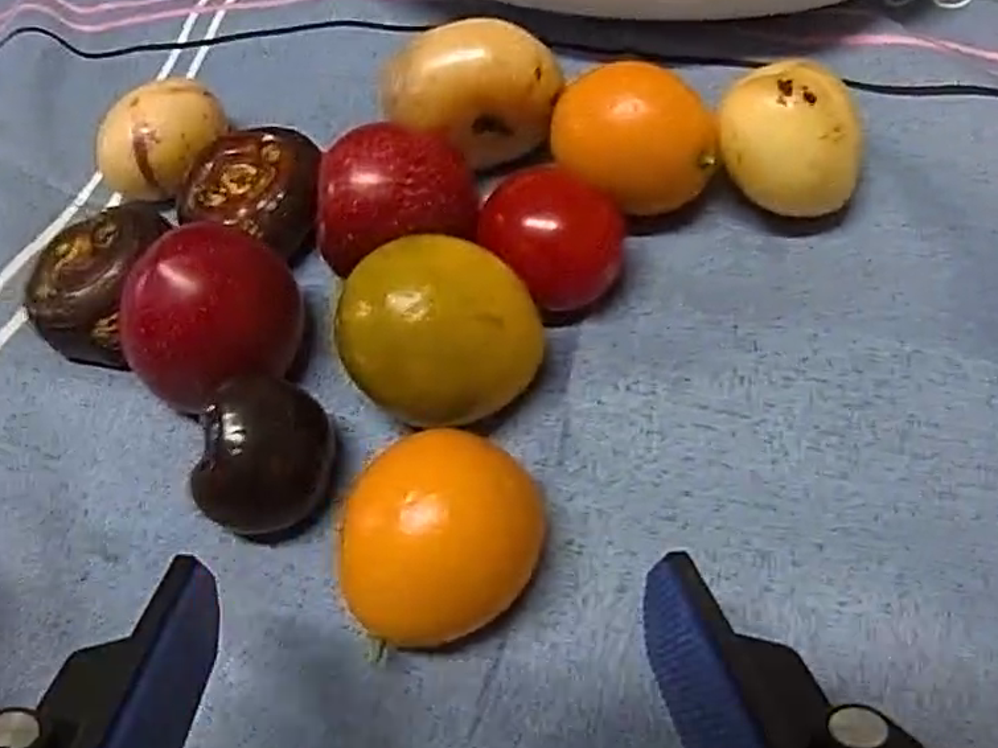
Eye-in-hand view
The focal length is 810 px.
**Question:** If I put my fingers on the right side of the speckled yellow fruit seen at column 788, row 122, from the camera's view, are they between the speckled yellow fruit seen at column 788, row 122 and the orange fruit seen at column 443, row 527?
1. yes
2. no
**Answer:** 2

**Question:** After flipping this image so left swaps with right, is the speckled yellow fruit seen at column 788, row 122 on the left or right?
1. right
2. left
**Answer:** 2

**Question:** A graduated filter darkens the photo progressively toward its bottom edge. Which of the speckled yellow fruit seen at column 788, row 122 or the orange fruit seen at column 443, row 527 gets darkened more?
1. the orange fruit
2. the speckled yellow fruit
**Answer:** 1

